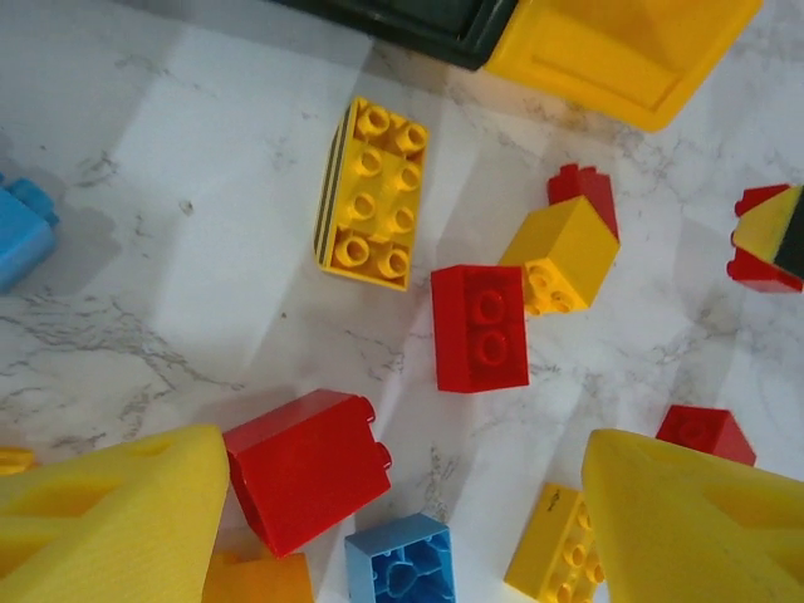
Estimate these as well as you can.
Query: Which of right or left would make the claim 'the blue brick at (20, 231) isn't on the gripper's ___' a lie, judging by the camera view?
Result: Left
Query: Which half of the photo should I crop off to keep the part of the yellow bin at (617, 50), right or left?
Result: Left
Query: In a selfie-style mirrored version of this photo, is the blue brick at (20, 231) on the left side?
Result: No
